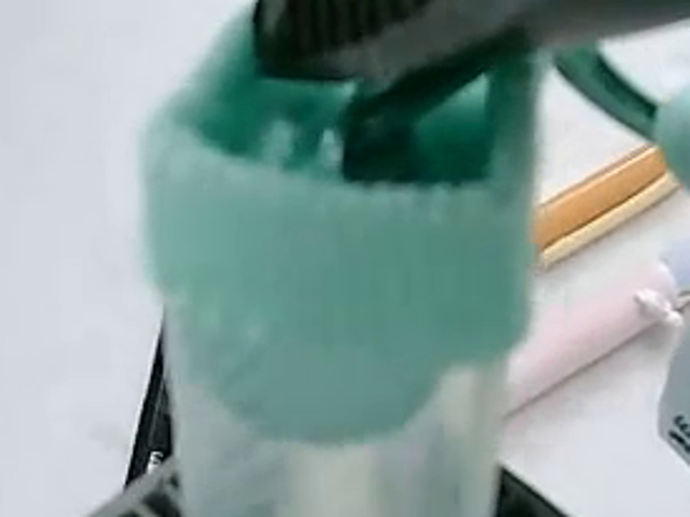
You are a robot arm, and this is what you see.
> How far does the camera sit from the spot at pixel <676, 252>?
about 9.8 inches
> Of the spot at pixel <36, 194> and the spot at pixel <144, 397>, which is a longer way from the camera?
the spot at pixel <36, 194>
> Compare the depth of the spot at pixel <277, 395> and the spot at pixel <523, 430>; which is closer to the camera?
the spot at pixel <277, 395>
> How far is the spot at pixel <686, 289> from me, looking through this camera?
about 9.9 inches
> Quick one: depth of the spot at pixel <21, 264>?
about 13.5 inches
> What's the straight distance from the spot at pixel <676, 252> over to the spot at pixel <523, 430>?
about 2.0 inches
